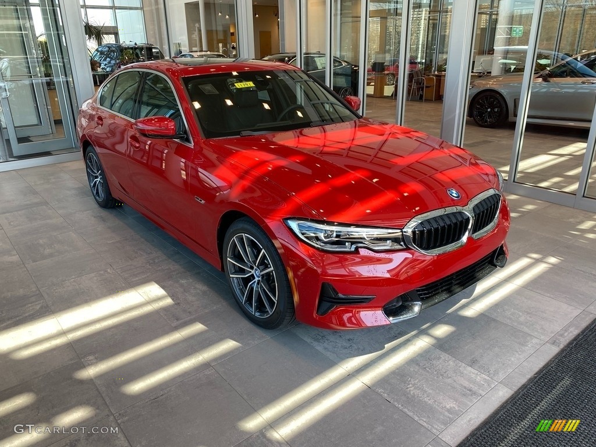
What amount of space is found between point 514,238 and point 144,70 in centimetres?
354

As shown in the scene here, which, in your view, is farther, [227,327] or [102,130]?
[102,130]

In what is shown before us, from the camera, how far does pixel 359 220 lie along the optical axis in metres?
2.28

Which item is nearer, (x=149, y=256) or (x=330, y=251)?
(x=330, y=251)

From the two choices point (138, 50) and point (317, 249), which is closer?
point (317, 249)

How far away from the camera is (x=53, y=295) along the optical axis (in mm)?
3320

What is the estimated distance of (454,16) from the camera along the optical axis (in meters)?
5.55

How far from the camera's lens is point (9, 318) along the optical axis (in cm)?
305

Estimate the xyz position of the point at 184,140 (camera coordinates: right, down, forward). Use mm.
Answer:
(-773, -566, 3137)

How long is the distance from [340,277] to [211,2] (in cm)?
917

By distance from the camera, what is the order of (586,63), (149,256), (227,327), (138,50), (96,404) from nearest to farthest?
1. (96,404)
2. (227,327)
3. (149,256)
4. (586,63)
5. (138,50)

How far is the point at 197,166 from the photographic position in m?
2.98

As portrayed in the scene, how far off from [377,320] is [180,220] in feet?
5.54

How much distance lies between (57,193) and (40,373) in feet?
12.6

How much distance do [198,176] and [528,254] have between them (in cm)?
272

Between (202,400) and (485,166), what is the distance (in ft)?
7.33

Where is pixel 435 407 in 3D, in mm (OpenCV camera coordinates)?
(657, 880, 2201)

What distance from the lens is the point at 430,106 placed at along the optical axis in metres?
6.58

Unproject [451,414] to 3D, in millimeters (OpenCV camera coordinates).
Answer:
(723, 895, 2158)

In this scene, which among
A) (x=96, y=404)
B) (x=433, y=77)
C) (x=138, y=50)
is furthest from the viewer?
(x=138, y=50)

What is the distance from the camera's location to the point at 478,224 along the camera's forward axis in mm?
2621

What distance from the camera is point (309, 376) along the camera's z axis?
2434 mm

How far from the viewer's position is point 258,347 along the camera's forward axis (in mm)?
2672
